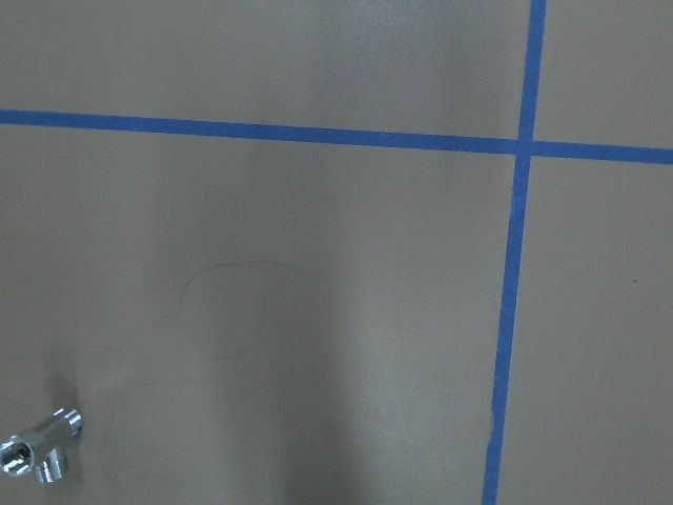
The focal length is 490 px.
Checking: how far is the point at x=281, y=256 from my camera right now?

The camera is 34.2 centimetres from the point at x=281, y=256.

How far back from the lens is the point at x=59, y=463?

Approximately 33.0 centimetres.

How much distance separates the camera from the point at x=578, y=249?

The depth is 32.9 centimetres.

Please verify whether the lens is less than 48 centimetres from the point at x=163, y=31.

Yep.

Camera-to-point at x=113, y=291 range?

35.1 centimetres, roughly.

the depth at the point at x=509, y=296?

33.4 centimetres from the camera.

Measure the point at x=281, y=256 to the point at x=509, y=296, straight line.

Roughly 16.1 centimetres in a straight line.

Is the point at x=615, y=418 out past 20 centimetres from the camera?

Yep.

